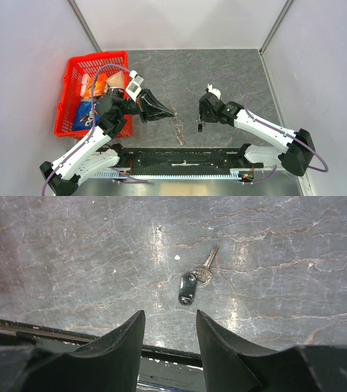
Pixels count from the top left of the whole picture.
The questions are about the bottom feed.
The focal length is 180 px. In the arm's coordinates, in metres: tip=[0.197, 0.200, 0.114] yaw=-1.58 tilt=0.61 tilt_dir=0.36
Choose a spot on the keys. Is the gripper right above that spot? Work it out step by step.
Keys: at (186, 289)
Where the gripper would land: (189, 284)
Offset right in the picture ≈ -0.002 m
Offset up in the picture ≈ -0.007 m
Picture right, in the arm's axes = (cos(yaw), sin(yaw)) = (cos(-1.58), sin(-1.58)) = (-0.009, -1.000)
Picture up, in the arm's axes = (-sin(yaw), cos(yaw)) = (1.000, -0.009)
Move = offset right × picture right + offset up × picture up = -0.002 × (-0.009, -1.000) + (-0.007) × (1.000, -0.009) = (-0.007, 0.002) m
Goal = tip + move = (0.197, 0.200) + (-0.007, 0.002) = (0.190, 0.202) m
Length of the move = √((-0.007)² + 0.002²) = 0.007 m
Lined up (within 0.02 m)? 0.007 < 0.02, so yes
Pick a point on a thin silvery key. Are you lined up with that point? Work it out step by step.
Thin silvery key: at (206, 267)
Where the gripper would land: (189, 284)
Offset right in the picture ≈ 0.023 m
Offset up in the picture ≈ 0.024 m
Picture right, in the arm's axes = (cos(yaw), sin(yaw)) = (cos(-1.58), sin(-1.58)) = (-0.009, -1.000)
Picture up, in the arm's axes = (-sin(yaw), cos(yaw)) = (1.000, -0.009)
Move = offset right × picture right + offset up × picture up = 0.023 × (-0.009, -1.000) + 0.024 × (1.000, -0.009) = (0.024, -0.023) m
Goal = tip + move = (0.197, 0.200) + (0.024, -0.023) = (0.221, 0.177) m
Length of the move = √(0.024² + (-0.023)²) = 0.033 m
Lined up (within 0.02 m)? 0.033 ≥ 0.02, so no
